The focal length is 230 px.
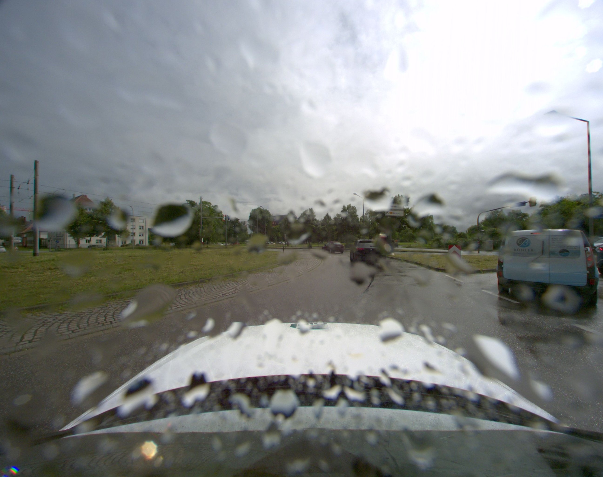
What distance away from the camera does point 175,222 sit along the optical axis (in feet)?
232

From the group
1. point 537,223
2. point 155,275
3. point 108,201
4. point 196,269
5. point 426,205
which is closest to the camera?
point 155,275

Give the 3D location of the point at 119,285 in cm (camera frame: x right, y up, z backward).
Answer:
(-509, -129, -618)

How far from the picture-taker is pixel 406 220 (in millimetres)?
36013

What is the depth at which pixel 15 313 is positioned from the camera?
423 centimetres

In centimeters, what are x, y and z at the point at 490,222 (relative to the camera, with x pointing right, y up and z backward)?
(825, 65, -1005)

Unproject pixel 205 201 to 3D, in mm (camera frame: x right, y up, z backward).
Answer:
(-29925, 10548, -67076)

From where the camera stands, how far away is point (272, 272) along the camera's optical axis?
9339 mm

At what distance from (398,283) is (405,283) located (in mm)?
246

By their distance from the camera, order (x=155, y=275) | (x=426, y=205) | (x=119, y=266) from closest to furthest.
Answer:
(x=155, y=275) → (x=119, y=266) → (x=426, y=205)

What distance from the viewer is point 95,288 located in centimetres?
573

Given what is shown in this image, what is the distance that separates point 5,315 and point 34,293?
4.04ft

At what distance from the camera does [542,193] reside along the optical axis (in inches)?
1294

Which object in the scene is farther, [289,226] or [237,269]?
[289,226]

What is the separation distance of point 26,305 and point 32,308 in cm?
15

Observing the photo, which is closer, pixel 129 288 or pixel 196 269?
pixel 129 288

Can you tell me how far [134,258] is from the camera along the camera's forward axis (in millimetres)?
13638

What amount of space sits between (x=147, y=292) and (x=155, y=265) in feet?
18.2

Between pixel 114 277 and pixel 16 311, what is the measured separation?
10.0ft

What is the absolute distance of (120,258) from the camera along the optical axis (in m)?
13.6

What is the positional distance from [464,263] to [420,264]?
3.18 metres

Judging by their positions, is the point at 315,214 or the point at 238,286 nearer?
the point at 238,286

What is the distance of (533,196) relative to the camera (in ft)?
76.7
